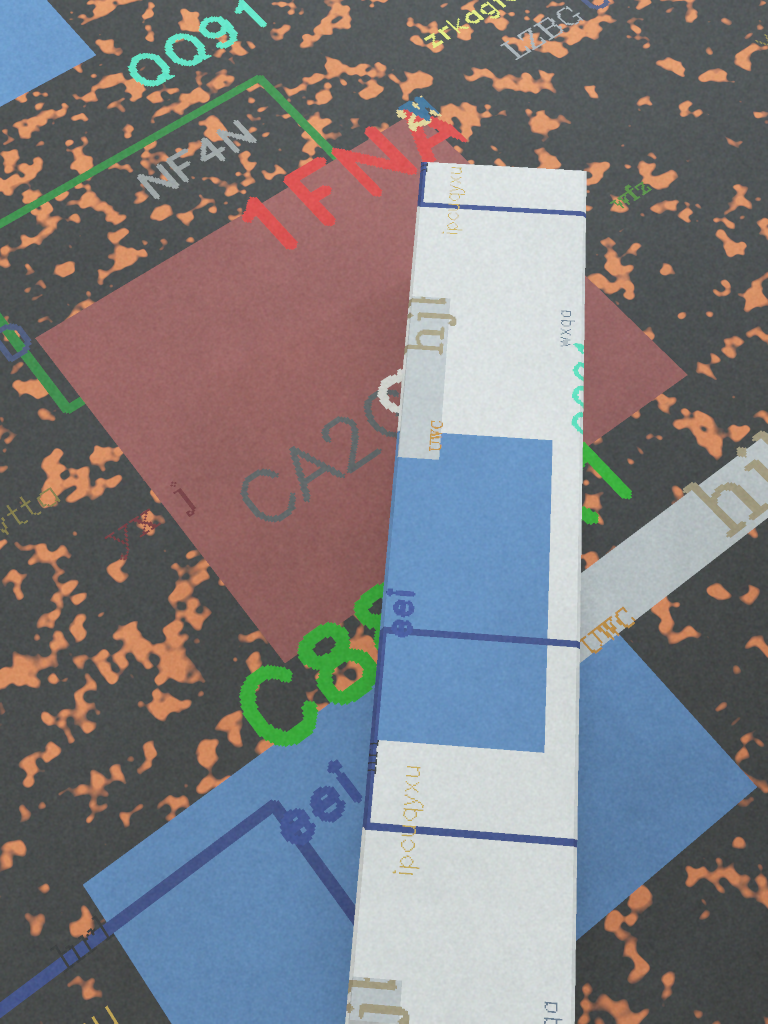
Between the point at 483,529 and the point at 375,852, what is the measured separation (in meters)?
0.072

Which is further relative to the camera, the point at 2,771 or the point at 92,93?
the point at 92,93

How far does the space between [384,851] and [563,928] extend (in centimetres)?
3.6

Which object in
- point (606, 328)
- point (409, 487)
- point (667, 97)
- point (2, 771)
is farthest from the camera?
point (667, 97)

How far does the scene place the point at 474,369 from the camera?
0.285 m

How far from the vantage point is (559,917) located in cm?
23.2

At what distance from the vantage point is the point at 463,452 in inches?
10.84

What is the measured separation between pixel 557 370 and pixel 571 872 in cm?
11.2

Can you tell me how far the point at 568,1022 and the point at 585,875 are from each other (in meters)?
0.059

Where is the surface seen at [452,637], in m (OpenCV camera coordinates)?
(0.014, 0.026, 0.256)

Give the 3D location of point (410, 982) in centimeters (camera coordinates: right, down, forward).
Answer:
(0.5, 8.7, 22.7)

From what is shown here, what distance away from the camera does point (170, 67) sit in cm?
38.9

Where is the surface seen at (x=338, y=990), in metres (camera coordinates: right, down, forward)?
(-0.010, 0.105, 0.271)

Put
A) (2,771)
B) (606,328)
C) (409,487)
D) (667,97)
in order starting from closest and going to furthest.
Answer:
(409,487), (2,771), (606,328), (667,97)

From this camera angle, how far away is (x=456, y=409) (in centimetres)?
28.0

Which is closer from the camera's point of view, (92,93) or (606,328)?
(606,328)

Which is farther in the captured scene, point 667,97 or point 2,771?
point 667,97

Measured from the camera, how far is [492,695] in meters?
0.251

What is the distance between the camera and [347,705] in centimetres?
29.9

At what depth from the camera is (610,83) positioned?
0.385 metres

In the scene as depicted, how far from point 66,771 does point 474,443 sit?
4.86 inches

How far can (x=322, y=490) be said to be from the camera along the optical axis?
0.324 meters
